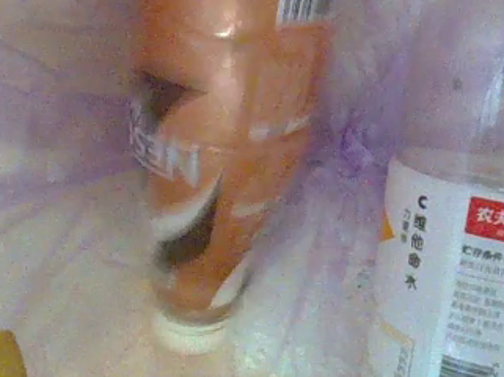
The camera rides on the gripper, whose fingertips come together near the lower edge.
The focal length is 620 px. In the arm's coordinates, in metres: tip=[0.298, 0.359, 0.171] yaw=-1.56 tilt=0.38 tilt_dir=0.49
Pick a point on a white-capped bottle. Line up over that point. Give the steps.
White-capped bottle: at (490, 228)
Spot straight below the gripper: (375, 172)
Error right in the image ≈ 0.035 m
Error up in the image ≈ -0.001 m
Image right, in the arm's axes = (cos(yaw), sin(yaw)) = (cos(-1.56), sin(-1.56)) = (0.011, -1.000)
Image up, in the arm's axes = (-sin(yaw), cos(yaw)) = (1.000, 0.011)
Move = error right × image right + error up × image up = 0.035 × (0.011, -1.000) + (-0.001) × (1.000, 0.011) = (-0.001, -0.035) m
New position = tip + move = (0.298, 0.359) + (-0.001, -0.035) = (0.297, 0.324) m
Length of the move = √((-0.001)² + (-0.035)²) = 0.035 m
Lined up before moving (within 0.02 m)? 0.035 ≥ 0.02, so no
